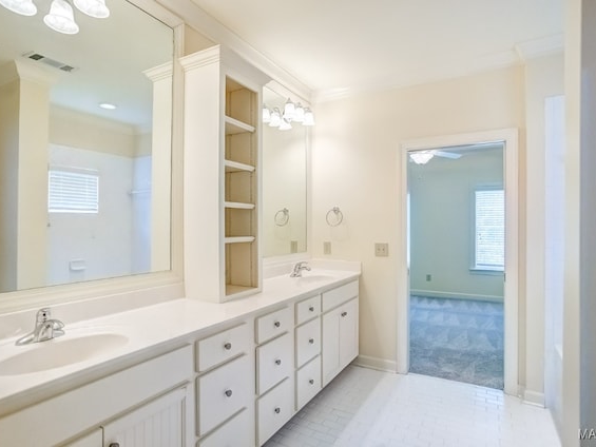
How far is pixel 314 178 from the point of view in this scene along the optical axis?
10.8ft

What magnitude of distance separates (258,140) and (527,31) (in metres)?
1.94

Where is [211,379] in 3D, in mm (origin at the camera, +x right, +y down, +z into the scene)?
(-380, 687, 1481)

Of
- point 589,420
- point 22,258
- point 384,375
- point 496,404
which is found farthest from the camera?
point 384,375

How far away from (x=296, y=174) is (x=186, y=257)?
1483mm

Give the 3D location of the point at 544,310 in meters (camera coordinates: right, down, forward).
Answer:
(1.74, 0.61, 2.29)

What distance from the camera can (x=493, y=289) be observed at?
531 centimetres

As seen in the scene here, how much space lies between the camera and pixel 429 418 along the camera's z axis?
2.21m

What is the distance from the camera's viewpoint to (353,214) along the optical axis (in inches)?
122

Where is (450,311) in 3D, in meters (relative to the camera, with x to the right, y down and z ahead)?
(2.27, 1.30, 4.86)

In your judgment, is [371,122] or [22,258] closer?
[22,258]

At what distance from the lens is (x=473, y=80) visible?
2.61 meters

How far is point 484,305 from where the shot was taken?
5.16 meters

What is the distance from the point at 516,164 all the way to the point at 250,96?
1.99 meters

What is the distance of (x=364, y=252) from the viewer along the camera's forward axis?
3045 mm

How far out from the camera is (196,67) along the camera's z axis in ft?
6.33

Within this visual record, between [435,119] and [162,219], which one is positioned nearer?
[162,219]

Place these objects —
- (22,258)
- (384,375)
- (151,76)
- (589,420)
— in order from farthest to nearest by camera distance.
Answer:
1. (384,375)
2. (151,76)
3. (22,258)
4. (589,420)

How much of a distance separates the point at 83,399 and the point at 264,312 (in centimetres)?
91

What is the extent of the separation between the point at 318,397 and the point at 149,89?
234 cm

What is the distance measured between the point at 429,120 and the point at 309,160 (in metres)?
1.14

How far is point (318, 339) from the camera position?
2.34 m

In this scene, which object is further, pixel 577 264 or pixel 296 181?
pixel 296 181
